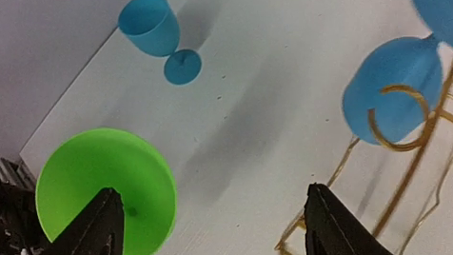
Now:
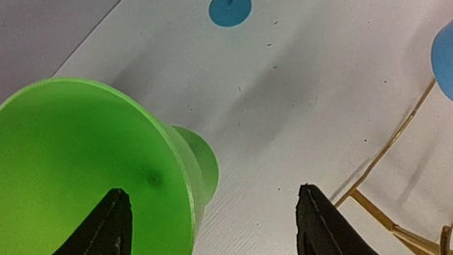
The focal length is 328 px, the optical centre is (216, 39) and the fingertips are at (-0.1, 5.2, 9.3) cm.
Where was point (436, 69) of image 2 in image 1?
[348, 116]
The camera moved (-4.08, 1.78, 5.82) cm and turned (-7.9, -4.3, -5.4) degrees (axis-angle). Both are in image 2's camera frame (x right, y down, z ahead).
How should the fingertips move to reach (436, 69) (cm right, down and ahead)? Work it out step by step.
Same point in image 1: (348, 116)
Lens distortion: too large to triangulate
Depth by eye ~ 23.1 cm
Right of the camera ~ 18.4 cm
Down from the camera ~ 2.6 cm
Offset = (right, down, depth) - fingertips = (18.4, 2.6, 23.1) - (-0.1, 5.2, 9.3) = (18.5, -2.6, 13.8) cm
Between the fingers? no
